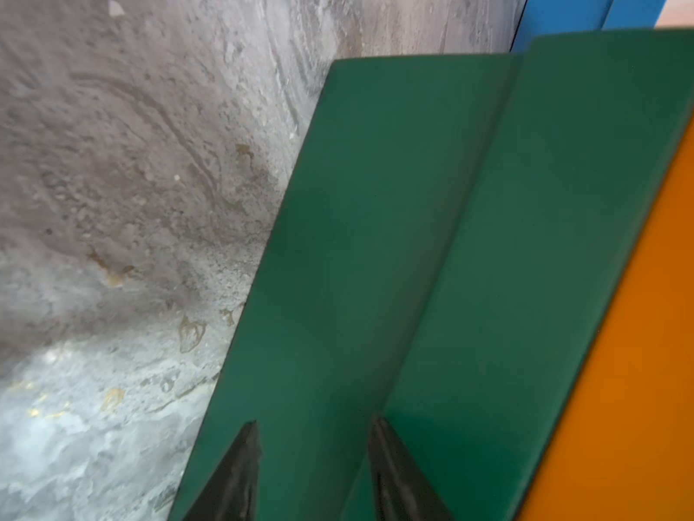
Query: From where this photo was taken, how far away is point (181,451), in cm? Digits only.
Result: 13.3
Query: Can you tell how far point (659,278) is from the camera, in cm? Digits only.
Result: 7.5
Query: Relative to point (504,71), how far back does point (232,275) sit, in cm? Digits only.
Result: 2.6
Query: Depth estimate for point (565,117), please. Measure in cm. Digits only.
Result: 8.8
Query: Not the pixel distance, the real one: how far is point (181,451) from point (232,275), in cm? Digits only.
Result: 8.6
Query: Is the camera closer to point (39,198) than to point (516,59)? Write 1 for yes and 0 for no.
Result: 1
